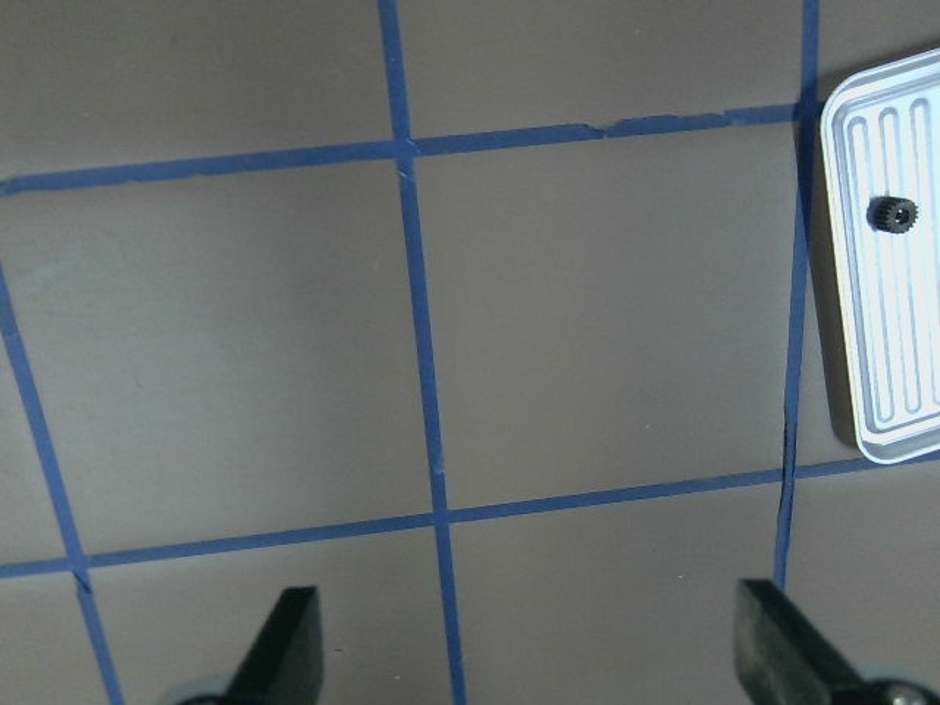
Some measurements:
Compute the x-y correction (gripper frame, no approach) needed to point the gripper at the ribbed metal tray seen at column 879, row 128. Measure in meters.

right: 0.233, up: 0.170

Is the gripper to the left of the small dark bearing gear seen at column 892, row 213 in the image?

yep

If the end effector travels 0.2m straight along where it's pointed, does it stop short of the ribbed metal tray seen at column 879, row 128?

yep

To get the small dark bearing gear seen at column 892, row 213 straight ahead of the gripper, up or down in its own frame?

up

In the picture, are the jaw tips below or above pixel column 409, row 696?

above

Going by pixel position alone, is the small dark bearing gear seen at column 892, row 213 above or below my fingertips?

above

